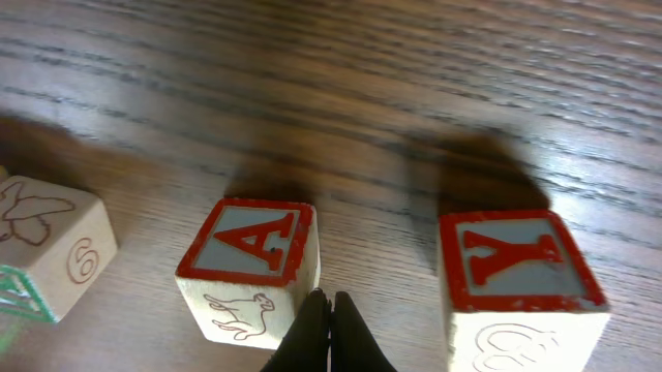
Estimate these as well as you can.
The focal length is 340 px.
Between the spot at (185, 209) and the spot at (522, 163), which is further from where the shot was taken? spot at (185, 209)
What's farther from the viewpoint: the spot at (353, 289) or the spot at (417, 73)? spot at (353, 289)
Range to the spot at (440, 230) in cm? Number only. 8.3
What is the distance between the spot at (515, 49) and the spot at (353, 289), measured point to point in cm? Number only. 8.9
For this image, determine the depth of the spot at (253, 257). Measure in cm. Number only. 8.4
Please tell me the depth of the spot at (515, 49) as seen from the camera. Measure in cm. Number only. 6.5
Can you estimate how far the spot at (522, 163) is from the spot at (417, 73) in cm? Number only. 3.4
